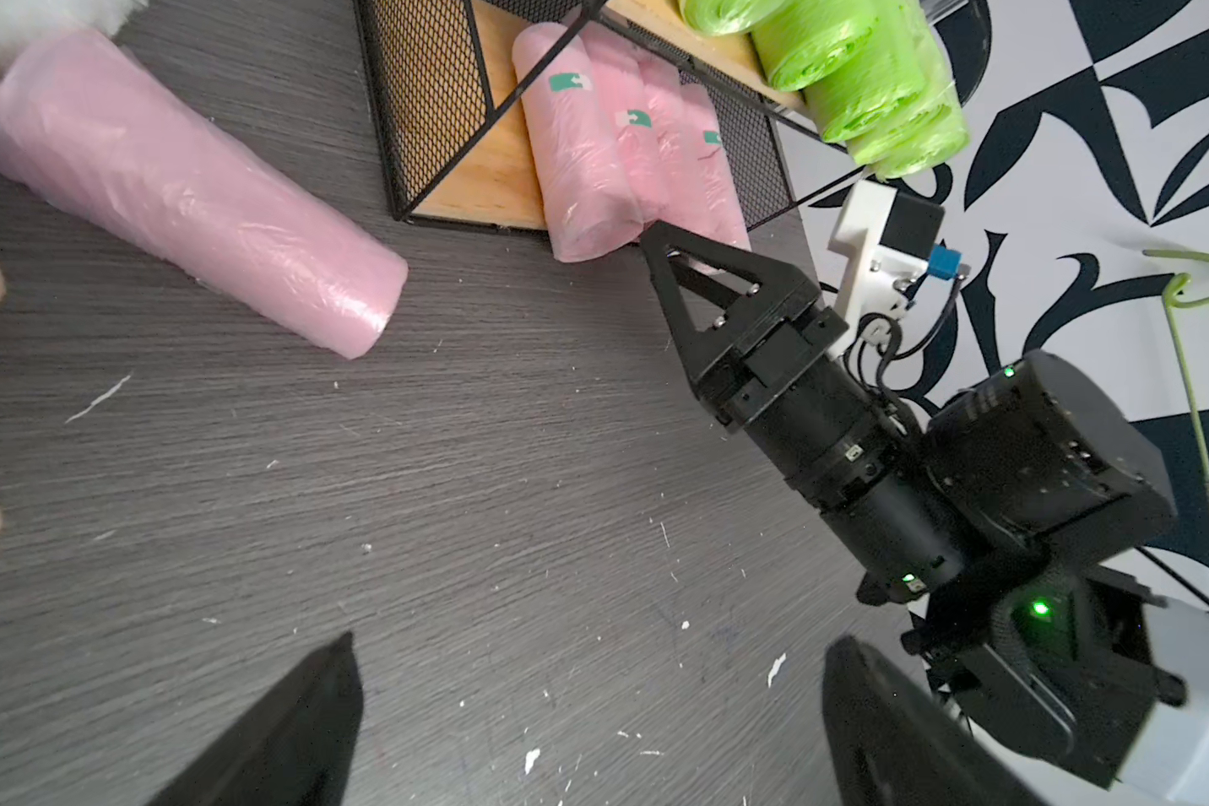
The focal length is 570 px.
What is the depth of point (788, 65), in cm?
26.6
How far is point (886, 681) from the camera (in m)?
0.08
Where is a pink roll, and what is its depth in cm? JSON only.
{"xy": [90, 134], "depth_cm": 18.3}
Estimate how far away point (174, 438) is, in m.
0.21
